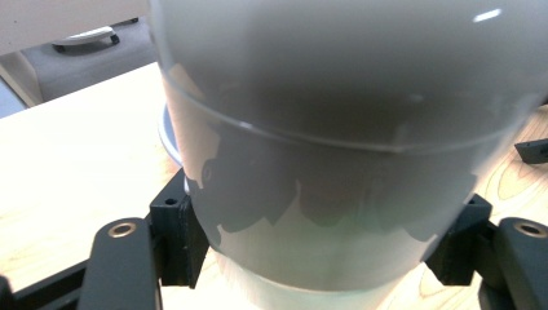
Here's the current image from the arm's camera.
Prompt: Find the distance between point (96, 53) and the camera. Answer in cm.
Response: 171.8 cm.

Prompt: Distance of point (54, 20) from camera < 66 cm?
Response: No.

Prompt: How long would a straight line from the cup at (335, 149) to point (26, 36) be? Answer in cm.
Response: 159.7 cm.

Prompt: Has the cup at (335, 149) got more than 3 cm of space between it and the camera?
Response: Yes.

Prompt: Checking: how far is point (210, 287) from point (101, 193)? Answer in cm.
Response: 15.3 cm.

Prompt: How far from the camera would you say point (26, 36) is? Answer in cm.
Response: 115.8 cm.

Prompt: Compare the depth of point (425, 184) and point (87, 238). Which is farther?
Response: Point (87, 238).

